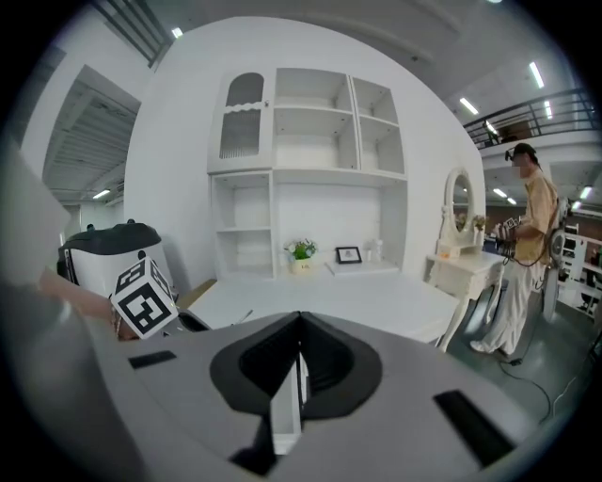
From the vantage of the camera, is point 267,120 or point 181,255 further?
point 181,255

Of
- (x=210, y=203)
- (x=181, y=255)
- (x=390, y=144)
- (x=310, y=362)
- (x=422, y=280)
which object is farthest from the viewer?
(x=422, y=280)

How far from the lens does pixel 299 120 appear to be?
0.61 m

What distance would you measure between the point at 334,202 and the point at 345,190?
11.0cm

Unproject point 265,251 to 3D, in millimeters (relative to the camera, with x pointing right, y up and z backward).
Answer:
(-223, -61, -855)

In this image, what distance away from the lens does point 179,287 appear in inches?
33.60

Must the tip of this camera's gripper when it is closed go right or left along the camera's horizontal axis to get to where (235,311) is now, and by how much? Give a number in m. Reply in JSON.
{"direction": "left", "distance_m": 0.206}

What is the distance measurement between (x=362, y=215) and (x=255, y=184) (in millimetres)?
688

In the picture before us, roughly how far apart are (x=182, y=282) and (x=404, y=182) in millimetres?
1593

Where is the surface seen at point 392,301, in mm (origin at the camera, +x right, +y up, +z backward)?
(330, -217, -440)

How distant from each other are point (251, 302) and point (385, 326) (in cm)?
43.1

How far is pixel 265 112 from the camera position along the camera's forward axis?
0.49 metres

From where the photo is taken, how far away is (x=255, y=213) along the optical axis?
2.671 feet

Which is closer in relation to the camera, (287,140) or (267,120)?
(267,120)

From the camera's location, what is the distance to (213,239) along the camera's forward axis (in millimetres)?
585

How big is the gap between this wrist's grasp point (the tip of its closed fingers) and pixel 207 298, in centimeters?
52.1

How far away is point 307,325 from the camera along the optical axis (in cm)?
9.3

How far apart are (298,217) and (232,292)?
1.763ft

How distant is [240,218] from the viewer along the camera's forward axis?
31.89 inches

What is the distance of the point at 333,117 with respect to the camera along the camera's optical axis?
576mm

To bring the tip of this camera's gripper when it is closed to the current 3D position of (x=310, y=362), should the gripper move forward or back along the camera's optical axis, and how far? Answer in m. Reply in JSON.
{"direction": "back", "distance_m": 0.019}

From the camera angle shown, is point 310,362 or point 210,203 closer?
point 310,362

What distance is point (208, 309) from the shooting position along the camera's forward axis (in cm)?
39.7

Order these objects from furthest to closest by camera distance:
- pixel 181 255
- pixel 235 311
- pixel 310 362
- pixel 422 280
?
pixel 422 280
pixel 181 255
pixel 235 311
pixel 310 362

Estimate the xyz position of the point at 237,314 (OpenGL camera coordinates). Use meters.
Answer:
(-0.199, -0.226, -0.388)

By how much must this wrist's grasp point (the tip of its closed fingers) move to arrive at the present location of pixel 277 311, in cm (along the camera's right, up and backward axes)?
(-7.2, -16.6, -31.2)

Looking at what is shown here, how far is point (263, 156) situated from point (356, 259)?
75.4cm
